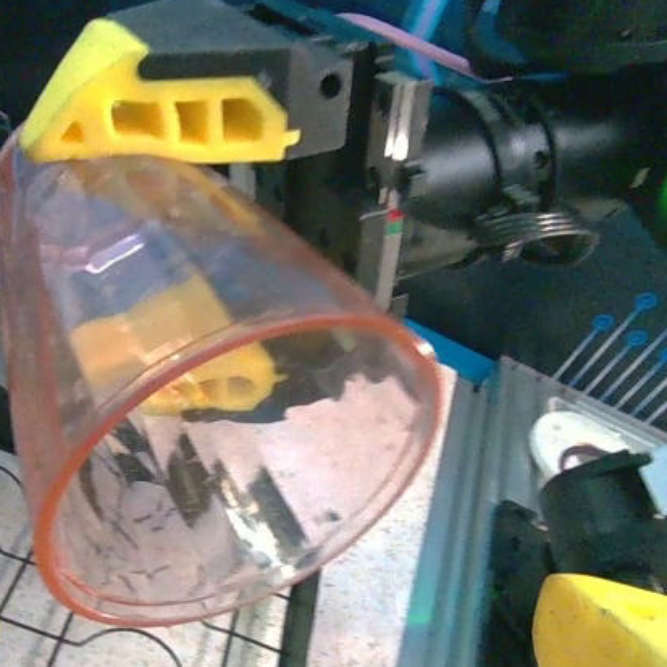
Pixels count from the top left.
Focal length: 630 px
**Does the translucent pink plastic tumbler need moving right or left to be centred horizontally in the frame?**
Right

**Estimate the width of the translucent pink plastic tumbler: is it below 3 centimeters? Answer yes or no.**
No

